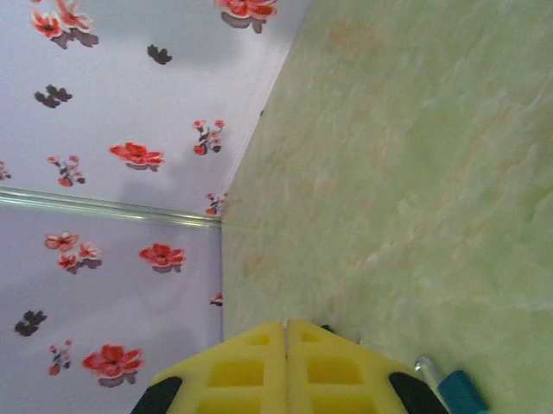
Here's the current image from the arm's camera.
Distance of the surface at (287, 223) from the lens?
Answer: 50.9 centimetres
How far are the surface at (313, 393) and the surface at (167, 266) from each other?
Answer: 89.2 centimetres
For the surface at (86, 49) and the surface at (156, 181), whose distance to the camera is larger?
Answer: The surface at (156, 181)
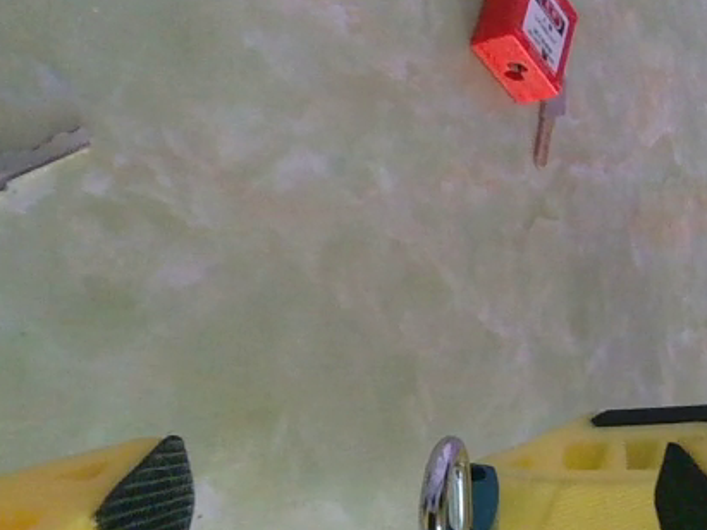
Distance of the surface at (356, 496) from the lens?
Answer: 20.7 centimetres
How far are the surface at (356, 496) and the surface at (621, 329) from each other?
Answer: 18.8 centimetres
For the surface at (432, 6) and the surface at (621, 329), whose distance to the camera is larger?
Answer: The surface at (621, 329)
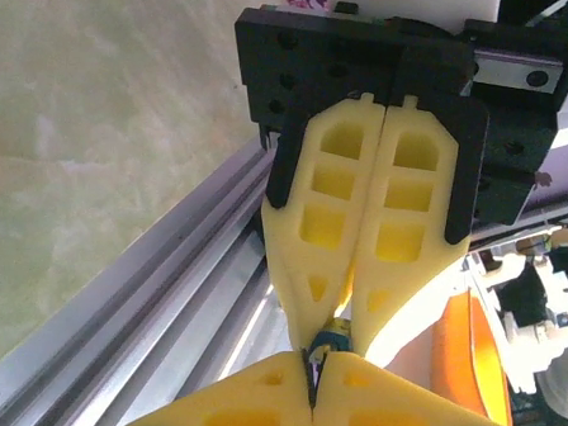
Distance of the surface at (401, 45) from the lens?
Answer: 13.6 centimetres
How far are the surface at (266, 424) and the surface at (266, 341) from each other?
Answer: 30.7 centimetres
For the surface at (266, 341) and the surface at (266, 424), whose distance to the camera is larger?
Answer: The surface at (266, 341)
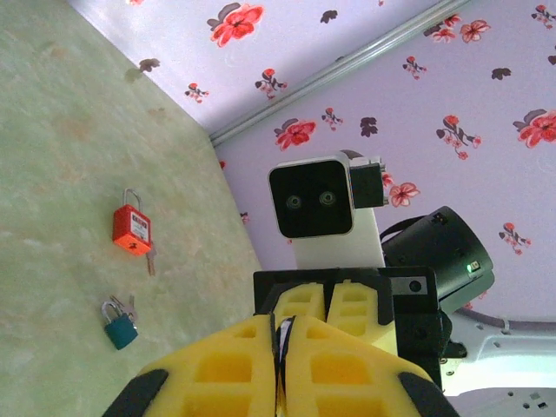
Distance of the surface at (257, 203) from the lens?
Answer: 91.0 centimetres
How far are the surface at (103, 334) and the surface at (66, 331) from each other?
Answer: 3.7 centimetres
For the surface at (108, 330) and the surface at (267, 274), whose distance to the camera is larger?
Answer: The surface at (108, 330)
